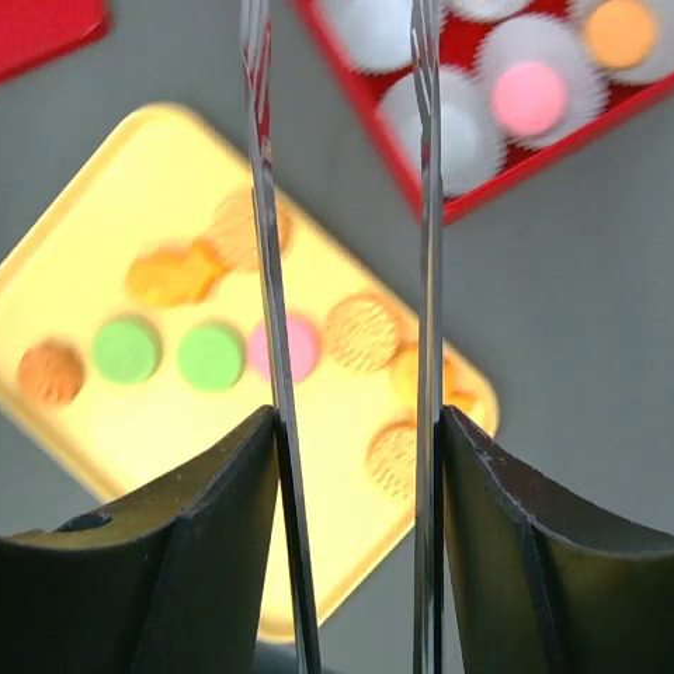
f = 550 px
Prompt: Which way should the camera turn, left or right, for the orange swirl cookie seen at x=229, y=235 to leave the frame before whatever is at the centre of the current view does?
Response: Right.

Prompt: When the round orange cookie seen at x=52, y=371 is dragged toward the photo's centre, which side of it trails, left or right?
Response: Left.

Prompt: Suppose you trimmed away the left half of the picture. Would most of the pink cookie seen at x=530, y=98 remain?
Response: Yes.

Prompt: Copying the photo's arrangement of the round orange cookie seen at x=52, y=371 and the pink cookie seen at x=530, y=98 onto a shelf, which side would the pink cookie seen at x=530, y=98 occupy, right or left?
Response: Right.

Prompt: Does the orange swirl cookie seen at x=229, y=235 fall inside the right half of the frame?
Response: No.

